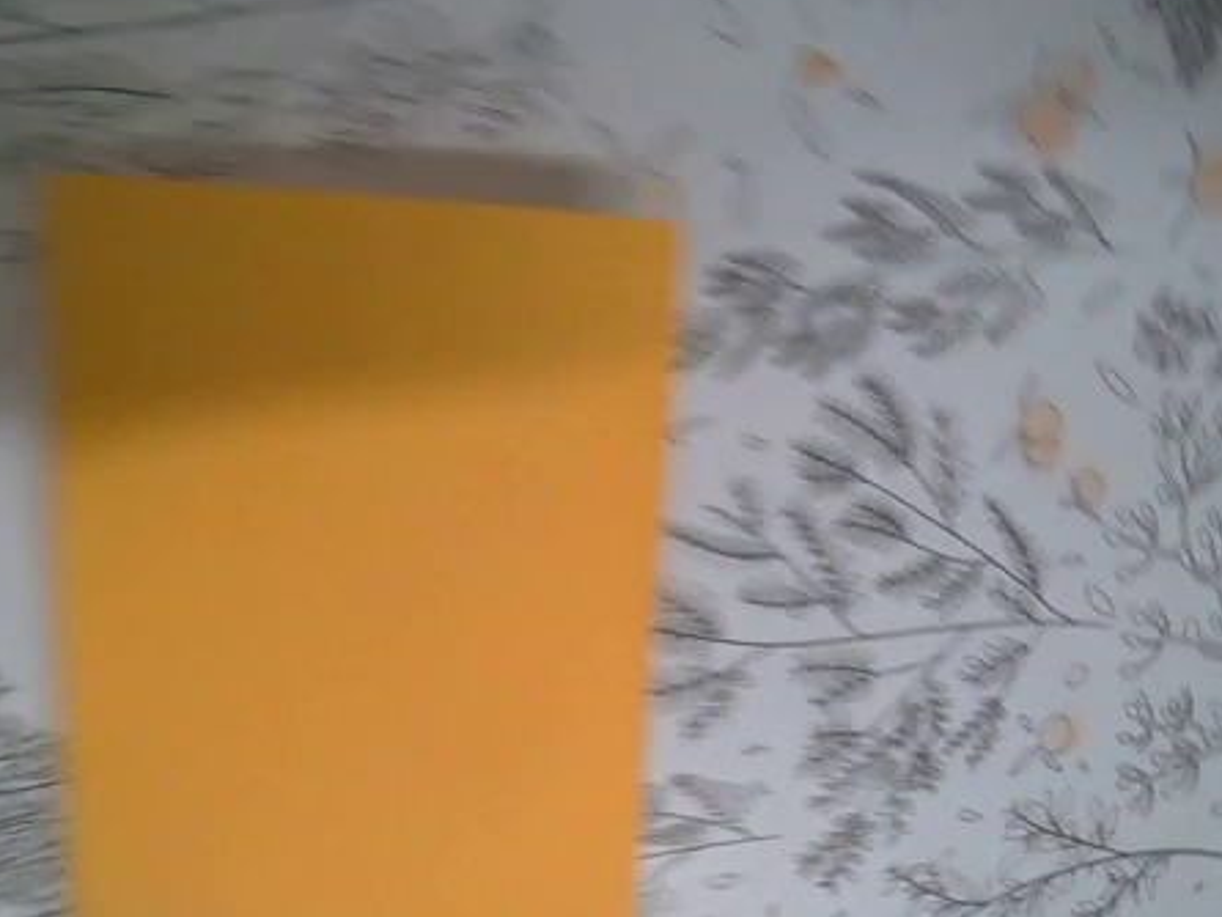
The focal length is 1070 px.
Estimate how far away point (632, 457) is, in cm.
19.6
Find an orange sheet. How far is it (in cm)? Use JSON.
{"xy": [355, 465], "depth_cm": 18.0}
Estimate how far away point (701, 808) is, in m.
0.21
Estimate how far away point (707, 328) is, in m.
0.20
